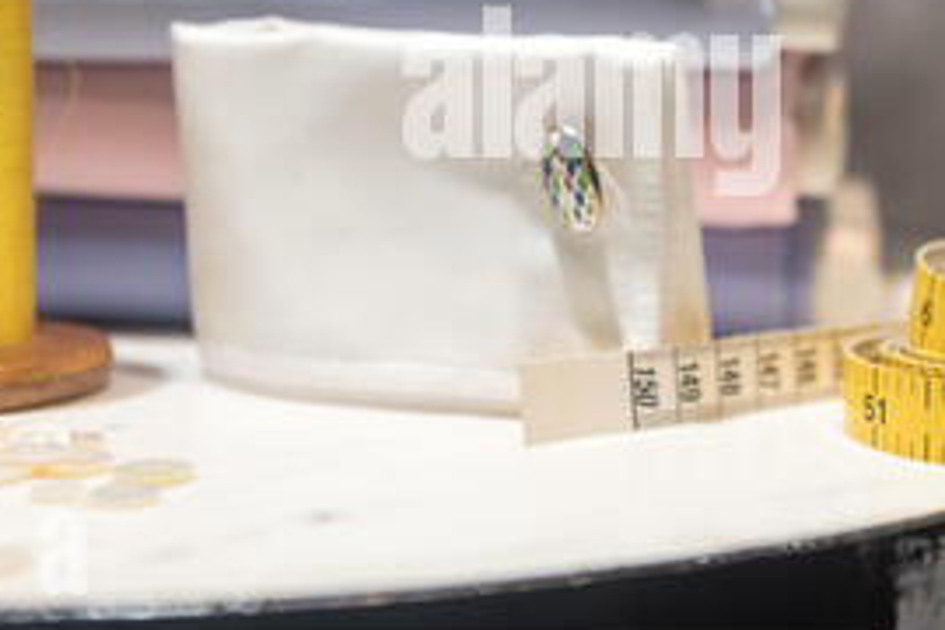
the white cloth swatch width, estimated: 0.111 metres
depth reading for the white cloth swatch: 0.537 metres
